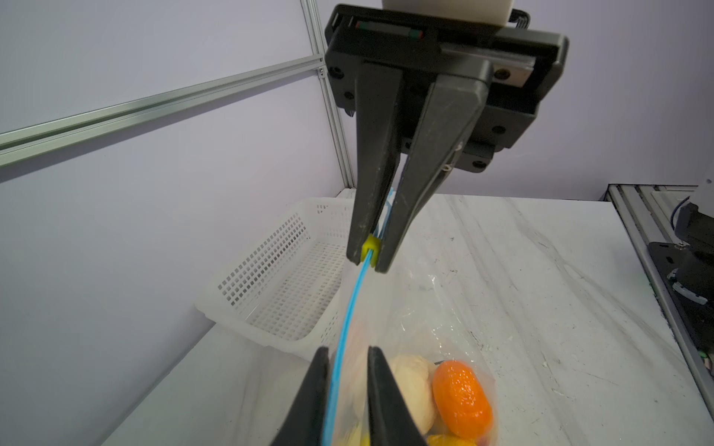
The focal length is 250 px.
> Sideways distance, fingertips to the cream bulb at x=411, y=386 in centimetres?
6.4 to the right
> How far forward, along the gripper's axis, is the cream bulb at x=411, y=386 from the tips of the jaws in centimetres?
9.3
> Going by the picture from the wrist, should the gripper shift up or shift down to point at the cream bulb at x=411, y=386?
down
